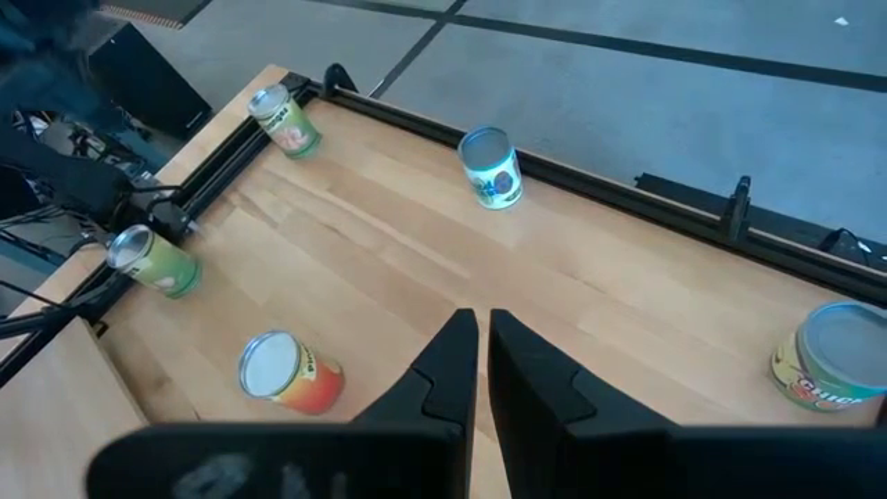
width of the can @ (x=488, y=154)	2.3 in.
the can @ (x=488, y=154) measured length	4.0 in.
